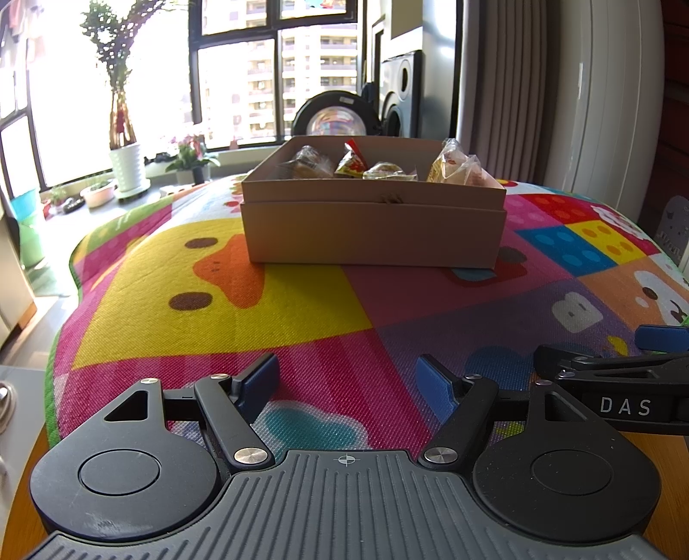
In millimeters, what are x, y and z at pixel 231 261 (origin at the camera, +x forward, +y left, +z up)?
(255, 93, 19)

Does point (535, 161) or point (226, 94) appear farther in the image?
point (226, 94)

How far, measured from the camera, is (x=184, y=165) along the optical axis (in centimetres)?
202.5

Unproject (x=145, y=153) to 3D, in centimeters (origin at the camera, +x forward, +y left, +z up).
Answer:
(220.2, 169.1, 111.2)

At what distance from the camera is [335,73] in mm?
2200

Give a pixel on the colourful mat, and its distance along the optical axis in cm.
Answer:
[267, 310], 20.5 cm

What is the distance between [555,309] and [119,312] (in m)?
0.322

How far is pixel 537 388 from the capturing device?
85 millimetres

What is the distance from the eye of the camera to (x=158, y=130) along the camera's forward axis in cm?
219.4

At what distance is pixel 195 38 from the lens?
1.837 meters

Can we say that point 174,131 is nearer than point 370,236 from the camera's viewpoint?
No

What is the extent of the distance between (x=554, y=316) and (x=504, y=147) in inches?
31.52

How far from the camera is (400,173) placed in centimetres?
29.0

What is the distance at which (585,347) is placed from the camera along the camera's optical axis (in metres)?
0.172

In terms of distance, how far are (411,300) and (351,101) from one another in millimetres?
1693

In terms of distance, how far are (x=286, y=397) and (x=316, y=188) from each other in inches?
5.51

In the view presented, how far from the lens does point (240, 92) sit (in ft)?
7.226

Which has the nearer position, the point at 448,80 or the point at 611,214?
the point at 611,214
